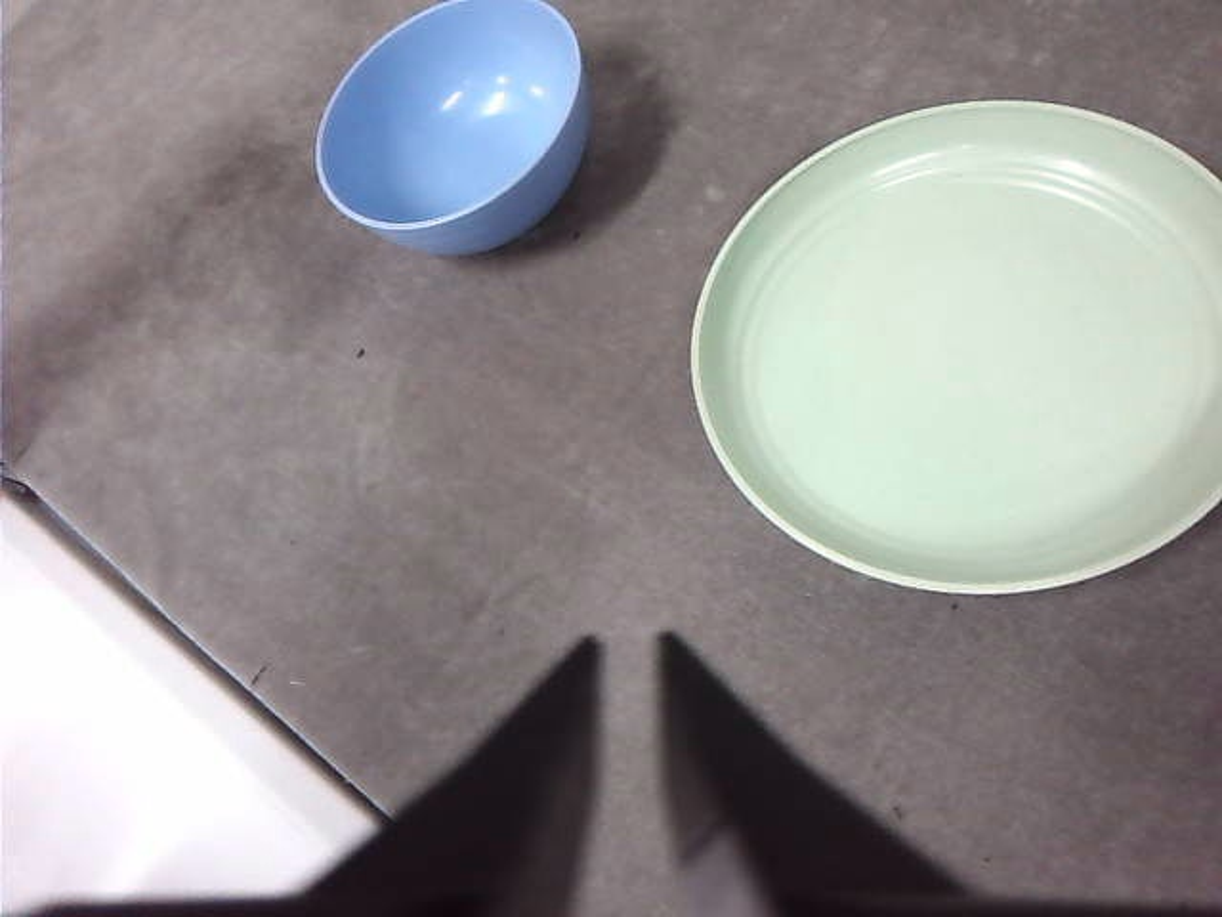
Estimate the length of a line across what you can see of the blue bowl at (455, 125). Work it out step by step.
Actual size ≈ 13.2 cm
Edges: (319, 127), (587, 127)
Size in the image = 587 − 319 = 268 px
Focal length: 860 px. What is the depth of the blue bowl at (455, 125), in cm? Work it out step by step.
Depth = focal length × actual size / size in the image = 860 × 13.2 / 268 = 42.4 cm
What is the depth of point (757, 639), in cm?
31.8
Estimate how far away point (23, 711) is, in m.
0.41
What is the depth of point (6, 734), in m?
0.40
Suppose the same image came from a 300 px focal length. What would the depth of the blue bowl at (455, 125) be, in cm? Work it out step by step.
Depth = focal length × actual size / size in the image = 300 × 13.2 / 268 = 14.8 cm
